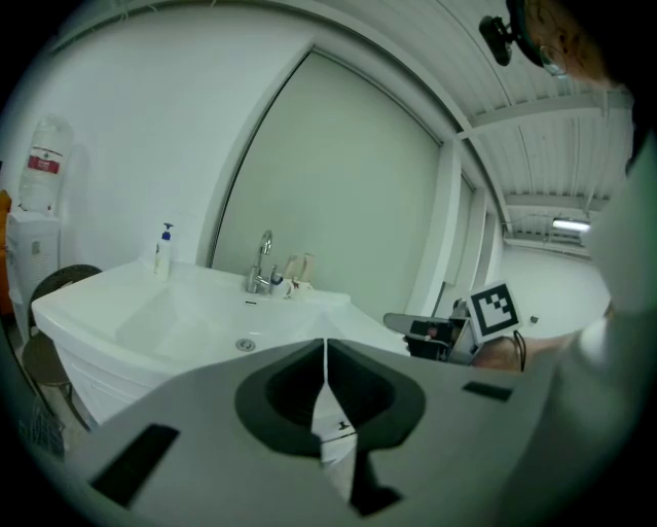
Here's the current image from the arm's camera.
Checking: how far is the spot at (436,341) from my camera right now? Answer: 17.7 centimetres
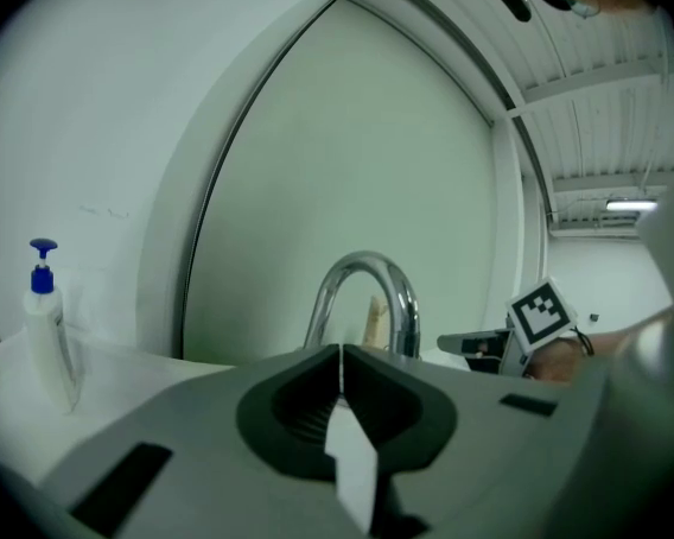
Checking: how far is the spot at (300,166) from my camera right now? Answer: 40.3 centimetres
